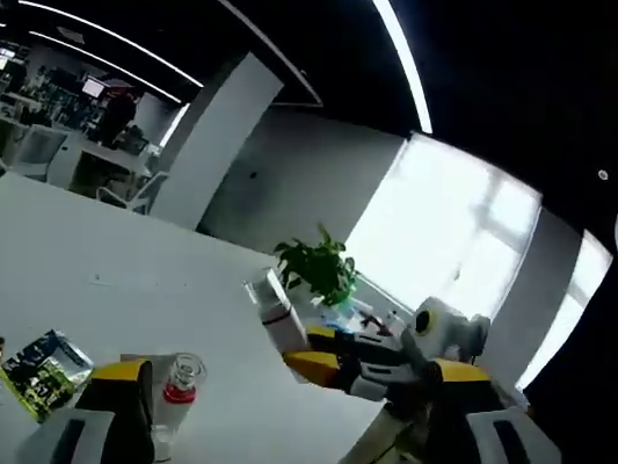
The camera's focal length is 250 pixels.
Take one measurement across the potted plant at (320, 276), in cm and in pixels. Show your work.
True span ≈ 33.9 cm
Edge pixels: (304, 241), (334, 306)
Apparent span = √((334 - 304)² + (306 - 241)²) = 72 px
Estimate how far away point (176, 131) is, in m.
2.728
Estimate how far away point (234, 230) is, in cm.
358.5
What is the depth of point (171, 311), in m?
0.541
